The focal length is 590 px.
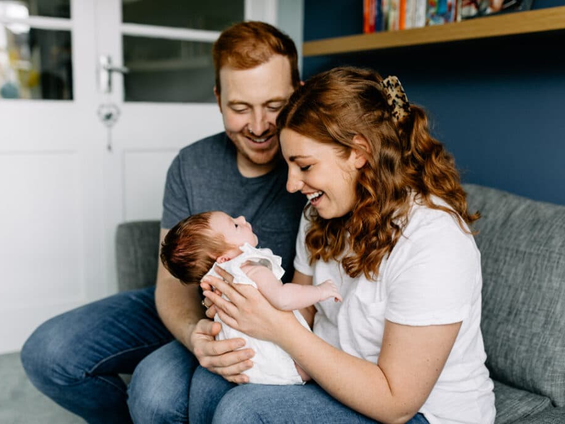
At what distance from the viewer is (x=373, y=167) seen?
1.24m

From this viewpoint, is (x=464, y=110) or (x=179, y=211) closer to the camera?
(x=179, y=211)

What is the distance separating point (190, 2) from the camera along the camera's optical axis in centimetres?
300

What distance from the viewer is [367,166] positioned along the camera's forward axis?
126 cm

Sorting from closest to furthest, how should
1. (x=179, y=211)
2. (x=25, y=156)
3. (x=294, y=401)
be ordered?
1. (x=294, y=401)
2. (x=179, y=211)
3. (x=25, y=156)

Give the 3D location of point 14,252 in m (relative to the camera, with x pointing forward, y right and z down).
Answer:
(2.74, -1.24, 0.19)

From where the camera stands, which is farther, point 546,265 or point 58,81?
point 58,81

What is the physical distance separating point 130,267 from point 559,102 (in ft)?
5.02

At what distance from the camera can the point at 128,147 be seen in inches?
114

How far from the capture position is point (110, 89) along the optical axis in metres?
2.82

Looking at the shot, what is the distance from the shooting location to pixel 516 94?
1.97 m

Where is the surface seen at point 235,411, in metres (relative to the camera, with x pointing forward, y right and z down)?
(1.16, -0.09, 0.39)

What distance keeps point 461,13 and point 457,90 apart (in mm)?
327

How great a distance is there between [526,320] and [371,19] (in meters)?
1.42

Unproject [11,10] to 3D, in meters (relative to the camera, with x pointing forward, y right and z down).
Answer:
(2.62, -1.20, -0.89)

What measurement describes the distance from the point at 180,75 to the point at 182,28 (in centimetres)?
23

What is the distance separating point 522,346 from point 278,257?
2.11 ft

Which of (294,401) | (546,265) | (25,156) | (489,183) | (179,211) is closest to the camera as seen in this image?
(294,401)

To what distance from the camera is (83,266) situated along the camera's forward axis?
290 centimetres

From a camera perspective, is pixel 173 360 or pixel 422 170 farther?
pixel 173 360

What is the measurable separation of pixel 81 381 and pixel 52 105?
59.7 inches

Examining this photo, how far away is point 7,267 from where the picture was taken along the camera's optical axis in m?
2.74

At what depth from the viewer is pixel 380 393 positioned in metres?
1.13
